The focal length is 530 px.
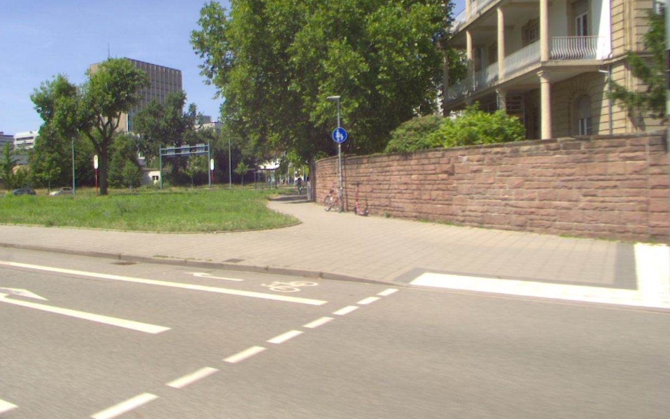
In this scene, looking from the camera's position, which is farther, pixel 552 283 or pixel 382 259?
pixel 382 259

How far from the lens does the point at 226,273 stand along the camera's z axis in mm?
9548

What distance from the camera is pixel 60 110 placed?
3813cm

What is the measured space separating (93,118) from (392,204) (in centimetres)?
3065

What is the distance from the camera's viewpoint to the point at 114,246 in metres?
12.5

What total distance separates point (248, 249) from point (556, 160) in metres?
7.78

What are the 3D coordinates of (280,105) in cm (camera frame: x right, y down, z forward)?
(-307, -562, 2930)

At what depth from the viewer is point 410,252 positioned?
11.3m

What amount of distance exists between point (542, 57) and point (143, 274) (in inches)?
871

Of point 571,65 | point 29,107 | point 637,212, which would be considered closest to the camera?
point 637,212

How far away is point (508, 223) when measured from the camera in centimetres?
1473

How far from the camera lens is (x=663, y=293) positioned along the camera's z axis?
311 inches

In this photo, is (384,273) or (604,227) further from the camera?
(604,227)

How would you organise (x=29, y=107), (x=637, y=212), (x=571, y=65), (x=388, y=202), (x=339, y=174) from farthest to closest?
(x=29, y=107)
(x=571, y=65)
(x=339, y=174)
(x=388, y=202)
(x=637, y=212)

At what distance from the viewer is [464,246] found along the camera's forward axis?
12163 millimetres

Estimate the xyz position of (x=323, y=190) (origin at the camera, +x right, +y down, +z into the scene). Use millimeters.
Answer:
(-634, -922, 26847)

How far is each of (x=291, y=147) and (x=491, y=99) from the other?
640 inches

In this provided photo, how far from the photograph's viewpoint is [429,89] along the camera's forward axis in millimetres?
47396

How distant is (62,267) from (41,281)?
164 cm

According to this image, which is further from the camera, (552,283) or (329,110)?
(329,110)

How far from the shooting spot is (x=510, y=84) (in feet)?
94.2

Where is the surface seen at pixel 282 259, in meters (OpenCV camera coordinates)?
(-1.04, 0.93, 10.38)

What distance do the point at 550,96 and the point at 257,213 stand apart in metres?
14.5
